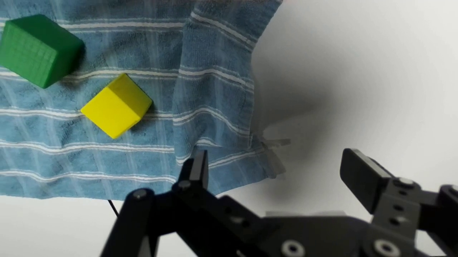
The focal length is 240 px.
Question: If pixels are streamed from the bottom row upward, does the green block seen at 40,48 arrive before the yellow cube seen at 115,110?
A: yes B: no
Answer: B

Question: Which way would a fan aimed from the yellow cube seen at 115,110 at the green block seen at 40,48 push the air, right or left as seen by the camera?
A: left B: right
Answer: A

